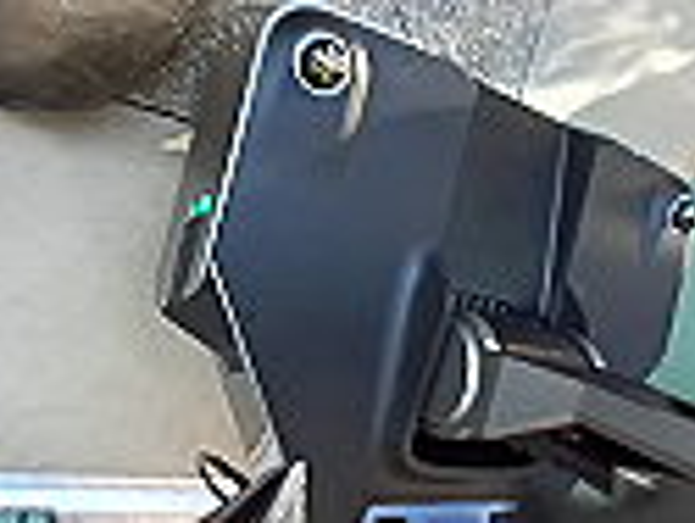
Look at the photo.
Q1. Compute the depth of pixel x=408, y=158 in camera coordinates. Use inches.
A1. about 18.8 in

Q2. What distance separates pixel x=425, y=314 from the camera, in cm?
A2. about 46.8 cm

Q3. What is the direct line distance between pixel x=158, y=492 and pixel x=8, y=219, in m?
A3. about 0.451 m

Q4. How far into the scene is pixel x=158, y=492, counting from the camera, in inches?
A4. about 31.2 in

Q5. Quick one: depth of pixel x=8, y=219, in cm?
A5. about 66.4 cm

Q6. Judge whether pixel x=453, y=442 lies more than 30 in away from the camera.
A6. no

